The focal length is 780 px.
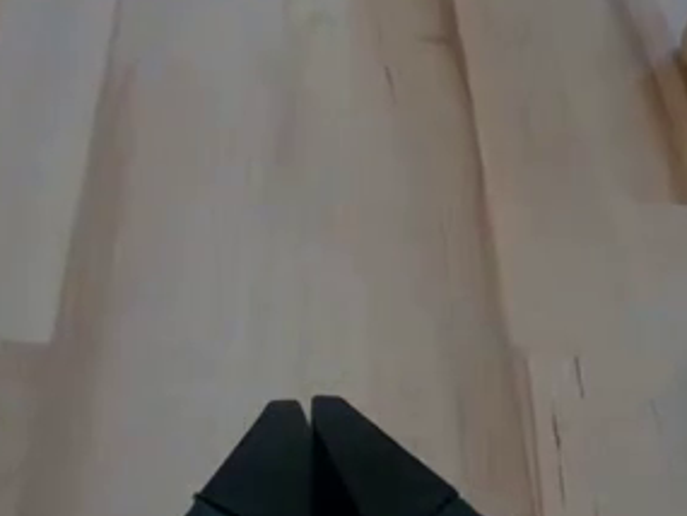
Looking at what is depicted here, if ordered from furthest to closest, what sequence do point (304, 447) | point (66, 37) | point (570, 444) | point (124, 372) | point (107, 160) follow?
1. point (66, 37)
2. point (107, 160)
3. point (570, 444)
4. point (124, 372)
5. point (304, 447)

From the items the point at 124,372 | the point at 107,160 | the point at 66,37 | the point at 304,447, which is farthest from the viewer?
the point at 66,37

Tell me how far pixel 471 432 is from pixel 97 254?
0.405ft

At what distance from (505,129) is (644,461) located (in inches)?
5.05

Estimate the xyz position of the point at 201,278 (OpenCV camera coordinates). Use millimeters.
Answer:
(-44, 6, 241)

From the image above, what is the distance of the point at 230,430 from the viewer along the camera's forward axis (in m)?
0.215

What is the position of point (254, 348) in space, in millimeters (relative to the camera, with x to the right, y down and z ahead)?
(-27, 27, 231)

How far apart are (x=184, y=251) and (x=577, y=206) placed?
0.139 m

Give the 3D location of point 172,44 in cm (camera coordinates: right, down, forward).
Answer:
(-6.5, -8.1, 29.6)

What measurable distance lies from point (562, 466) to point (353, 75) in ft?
0.521

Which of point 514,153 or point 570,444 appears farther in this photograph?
point 514,153

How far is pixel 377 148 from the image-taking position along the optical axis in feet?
0.943

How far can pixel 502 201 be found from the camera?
0.285 m

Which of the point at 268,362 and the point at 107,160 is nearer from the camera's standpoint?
the point at 268,362

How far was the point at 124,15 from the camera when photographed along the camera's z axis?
11.82 inches

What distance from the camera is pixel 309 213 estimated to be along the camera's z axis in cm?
26.4

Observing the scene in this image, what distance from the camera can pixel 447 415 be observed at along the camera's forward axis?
0.765 ft

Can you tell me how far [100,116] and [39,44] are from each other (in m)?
0.043

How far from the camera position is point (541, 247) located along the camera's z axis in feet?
0.910

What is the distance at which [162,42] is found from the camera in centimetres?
29.6

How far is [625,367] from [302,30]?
17.1 cm

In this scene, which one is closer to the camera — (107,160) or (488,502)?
(488,502)

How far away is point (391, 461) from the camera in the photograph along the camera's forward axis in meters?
0.084
